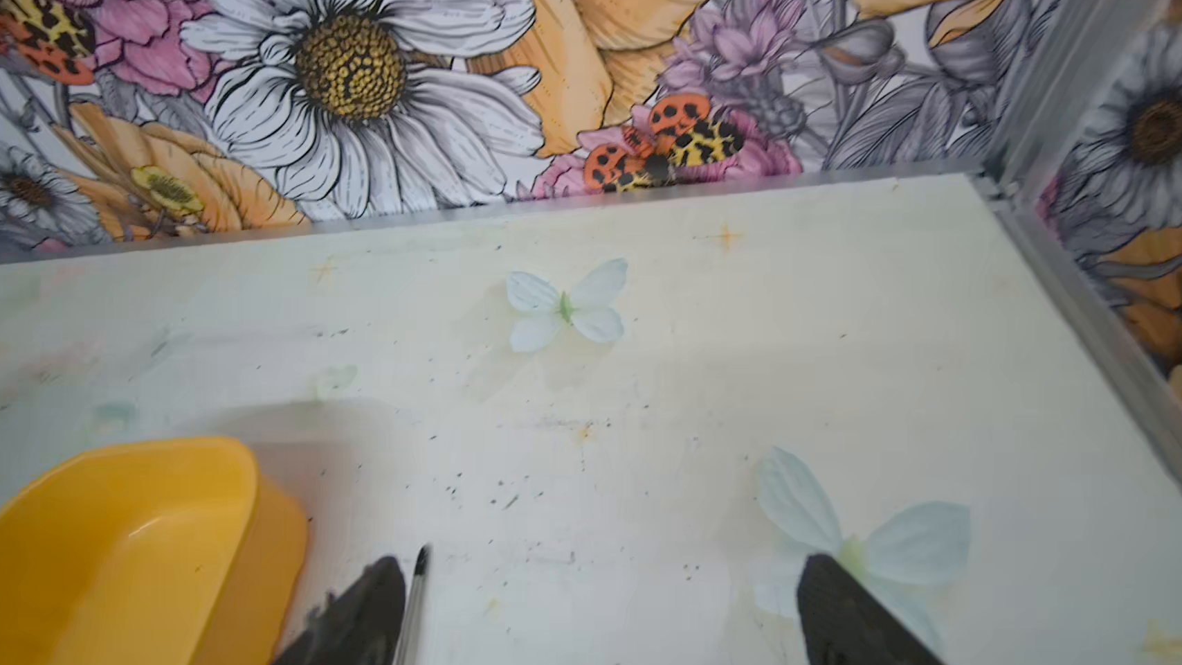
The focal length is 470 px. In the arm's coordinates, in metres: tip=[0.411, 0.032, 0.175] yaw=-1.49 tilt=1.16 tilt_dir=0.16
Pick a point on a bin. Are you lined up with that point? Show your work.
Bin: at (279, 545)
Going straight down, the gripper lands at: (662, 655)
Error right in the picture ≈ -0.199 m
Error up in the picture ≈ 0.046 m
Picture right, in the arm's axes = (cos(yaw), sin(yaw)) = (cos(-1.49), sin(-1.49)) = (0.081, -0.997)
Picture up, in the arm's axes = (-sin(yaw), cos(yaw)) = (0.997, 0.081)
Move = error right × picture right + error up × picture up = -0.199 × (0.081, -0.997) + 0.046 × (0.997, 0.081) = (0.030, 0.202) m
New position = tip + move = (0.411, 0.032) + (0.030, 0.202) = (0.441, 0.234) m
Distance to move = √(0.030² + 0.202²) = 0.204 m
Lined up (within 0.02 m)? 0.204 ≥ 0.02, so no
